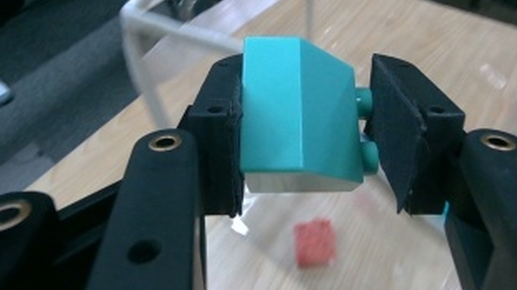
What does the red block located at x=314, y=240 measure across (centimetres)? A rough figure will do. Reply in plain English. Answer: My estimate is 3 cm.
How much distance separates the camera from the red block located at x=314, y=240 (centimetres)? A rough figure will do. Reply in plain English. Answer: The red block located at x=314, y=240 sits about 29 cm away.
